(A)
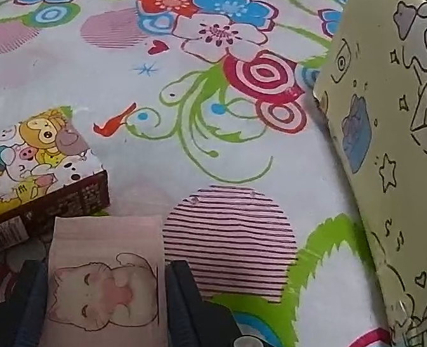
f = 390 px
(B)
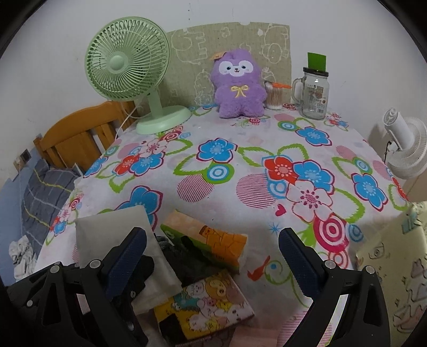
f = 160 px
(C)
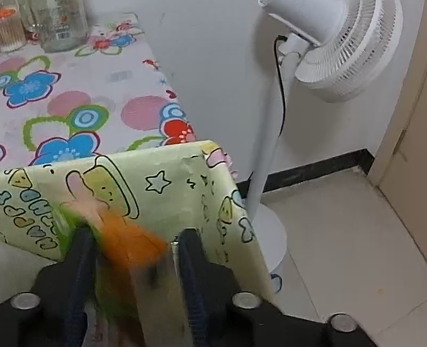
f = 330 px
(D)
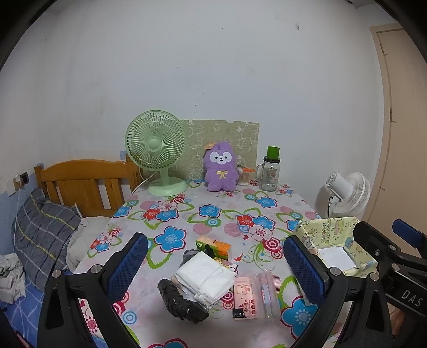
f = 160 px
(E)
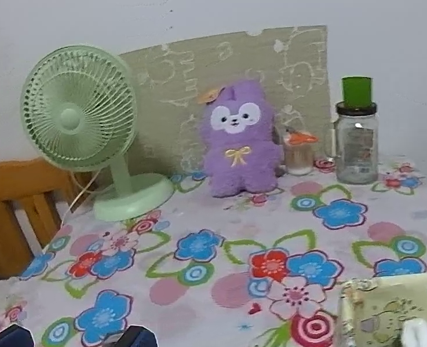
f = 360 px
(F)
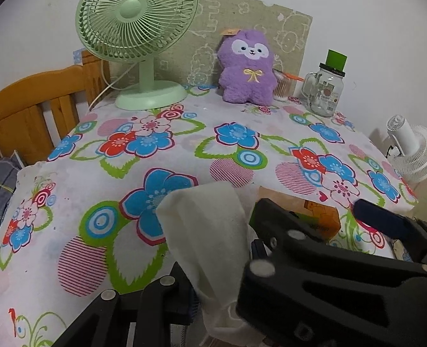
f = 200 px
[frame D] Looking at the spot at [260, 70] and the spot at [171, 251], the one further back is the spot at [260, 70].
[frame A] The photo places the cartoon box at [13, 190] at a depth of 13.5 cm.
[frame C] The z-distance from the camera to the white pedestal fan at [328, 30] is 55.1 cm.
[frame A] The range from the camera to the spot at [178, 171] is 18.4 cm.
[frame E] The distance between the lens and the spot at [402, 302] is 23.6 cm.
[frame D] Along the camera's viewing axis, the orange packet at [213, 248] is 31.2 cm out.
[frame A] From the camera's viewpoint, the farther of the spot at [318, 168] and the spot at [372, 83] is the spot at [318, 168].
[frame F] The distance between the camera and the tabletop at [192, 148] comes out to 27.9 cm.
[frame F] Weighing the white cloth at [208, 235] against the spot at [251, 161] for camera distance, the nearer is the white cloth at [208, 235].
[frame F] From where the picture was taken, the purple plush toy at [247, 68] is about 40.0 cm away.
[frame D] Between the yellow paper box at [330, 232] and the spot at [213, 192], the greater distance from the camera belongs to the spot at [213, 192].
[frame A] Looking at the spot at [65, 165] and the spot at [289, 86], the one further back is the spot at [289, 86].
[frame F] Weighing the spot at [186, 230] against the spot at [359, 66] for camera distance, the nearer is the spot at [186, 230].
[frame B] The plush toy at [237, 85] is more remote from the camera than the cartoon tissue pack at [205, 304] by 25.2 cm.
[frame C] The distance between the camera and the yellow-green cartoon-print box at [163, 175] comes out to 17.1 cm.
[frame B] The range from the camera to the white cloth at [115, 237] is 10.8 cm.
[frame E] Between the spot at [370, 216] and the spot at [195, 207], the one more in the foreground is the spot at [370, 216].
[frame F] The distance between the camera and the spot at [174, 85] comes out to 45.0 cm.
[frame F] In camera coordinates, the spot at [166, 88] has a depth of 43.0 cm.
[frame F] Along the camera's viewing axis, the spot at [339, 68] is 37.5 cm out.
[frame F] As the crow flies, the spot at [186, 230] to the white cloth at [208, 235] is 1.0 cm.
